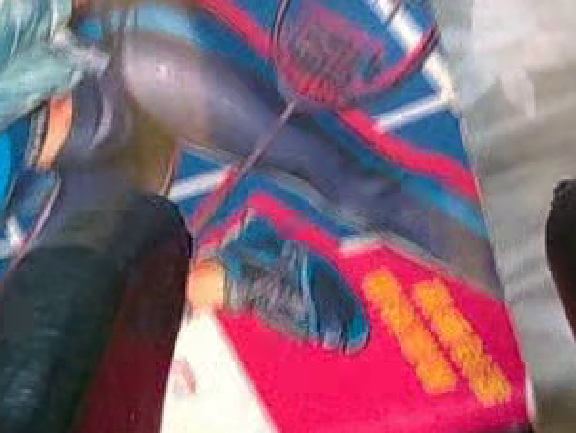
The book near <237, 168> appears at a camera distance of 17.8 centimeters.
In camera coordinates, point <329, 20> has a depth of 18.1 centimeters.
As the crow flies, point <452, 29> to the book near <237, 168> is 6.2 centimeters.
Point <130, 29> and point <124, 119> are 2.4 centimeters apart.
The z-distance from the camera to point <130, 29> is 19.9 centimeters.
